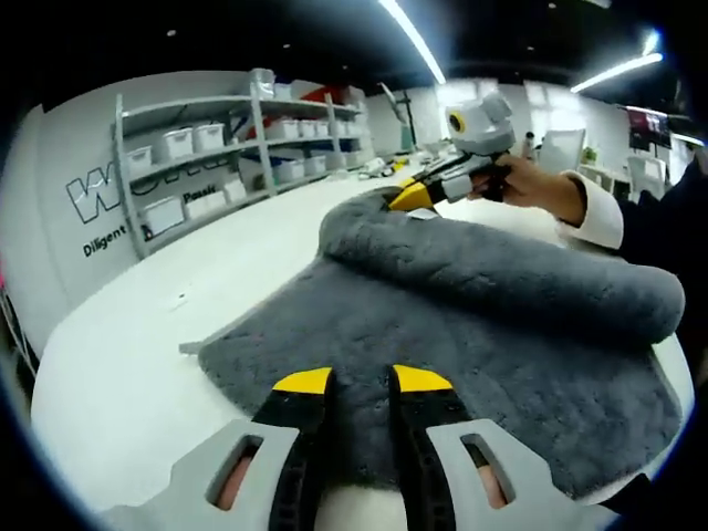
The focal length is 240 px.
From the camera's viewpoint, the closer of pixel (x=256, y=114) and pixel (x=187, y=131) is pixel (x=187, y=131).
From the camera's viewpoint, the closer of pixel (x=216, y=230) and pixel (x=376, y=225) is pixel (x=376, y=225).
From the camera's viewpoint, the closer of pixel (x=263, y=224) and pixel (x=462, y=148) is pixel (x=462, y=148).
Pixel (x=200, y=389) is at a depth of 5.0 in.
